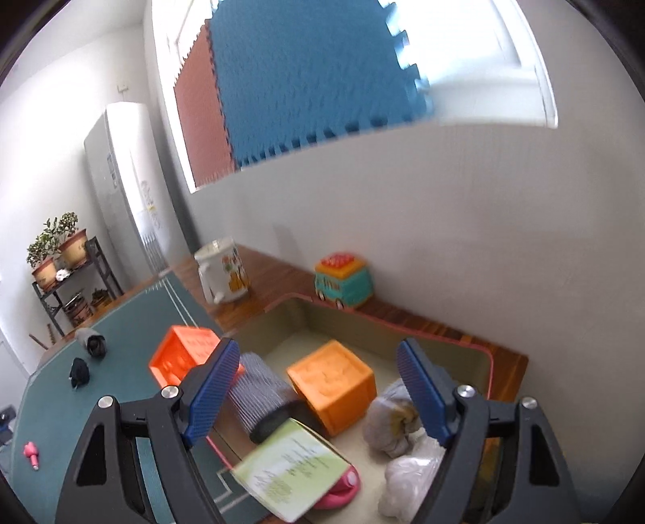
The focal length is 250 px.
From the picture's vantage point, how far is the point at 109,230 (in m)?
1.205

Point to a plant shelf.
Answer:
(69,274)

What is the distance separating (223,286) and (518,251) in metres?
0.444

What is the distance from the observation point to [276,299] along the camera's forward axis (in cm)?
42.2

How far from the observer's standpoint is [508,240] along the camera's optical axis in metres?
0.164

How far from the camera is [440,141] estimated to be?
0.568 feet

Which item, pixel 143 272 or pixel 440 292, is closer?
pixel 440 292

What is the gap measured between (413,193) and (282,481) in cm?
25.8

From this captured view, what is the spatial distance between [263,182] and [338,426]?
1.452ft

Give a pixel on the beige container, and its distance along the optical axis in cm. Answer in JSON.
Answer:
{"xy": [452, 343], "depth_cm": 17.6}

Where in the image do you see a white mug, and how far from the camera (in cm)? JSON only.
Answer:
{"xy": [224, 274], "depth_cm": 43.0}

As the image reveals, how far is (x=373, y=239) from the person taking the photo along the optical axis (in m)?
0.305

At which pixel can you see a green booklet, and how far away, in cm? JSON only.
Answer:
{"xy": [290, 472], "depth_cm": 10.0}

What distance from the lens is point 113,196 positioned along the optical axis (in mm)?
1036

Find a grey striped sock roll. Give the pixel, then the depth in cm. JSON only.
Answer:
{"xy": [258, 387], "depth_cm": 20.0}

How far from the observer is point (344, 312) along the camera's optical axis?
0.839 ft

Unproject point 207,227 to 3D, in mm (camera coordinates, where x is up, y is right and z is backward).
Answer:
(232, -538, -1113)

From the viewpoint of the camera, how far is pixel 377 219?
0.284 metres

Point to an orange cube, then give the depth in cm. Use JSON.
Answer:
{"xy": [335, 383], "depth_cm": 17.7}

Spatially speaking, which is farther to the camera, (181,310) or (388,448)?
(181,310)

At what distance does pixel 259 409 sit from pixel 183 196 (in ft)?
5.194

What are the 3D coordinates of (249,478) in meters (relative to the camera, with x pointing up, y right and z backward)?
(-0.108, -0.036, -0.095)
